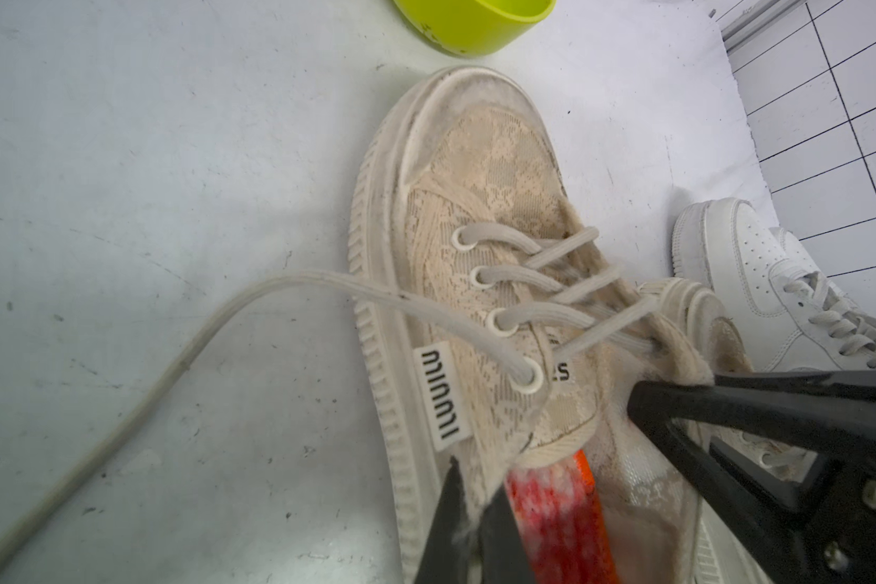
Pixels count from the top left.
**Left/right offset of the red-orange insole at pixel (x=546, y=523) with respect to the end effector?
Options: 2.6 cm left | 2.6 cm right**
2.6 cm right

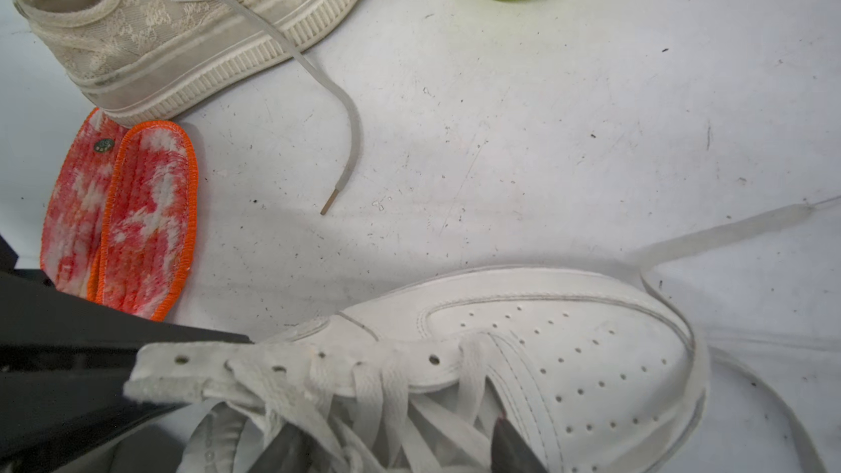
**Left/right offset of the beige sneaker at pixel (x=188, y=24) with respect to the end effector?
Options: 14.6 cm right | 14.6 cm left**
14.6 cm left

